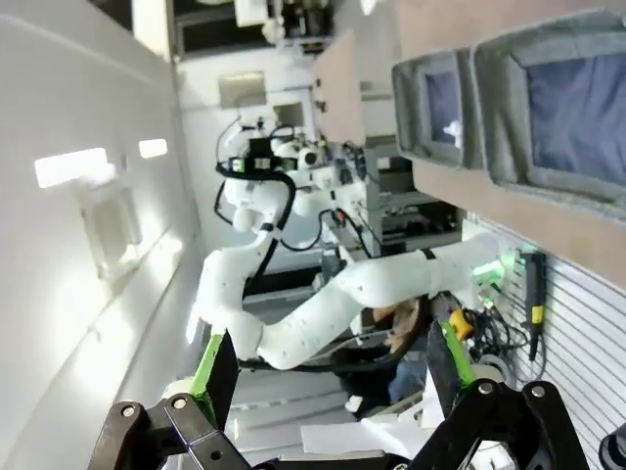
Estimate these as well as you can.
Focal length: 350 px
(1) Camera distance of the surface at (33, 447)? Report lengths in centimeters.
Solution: 112
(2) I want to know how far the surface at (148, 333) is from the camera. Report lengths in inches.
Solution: 115
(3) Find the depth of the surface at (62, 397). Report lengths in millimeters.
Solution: 1492
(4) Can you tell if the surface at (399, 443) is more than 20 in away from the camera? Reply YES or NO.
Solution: YES
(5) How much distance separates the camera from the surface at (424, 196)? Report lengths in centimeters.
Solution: 192
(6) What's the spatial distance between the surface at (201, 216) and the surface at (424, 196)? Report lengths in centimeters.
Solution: 459
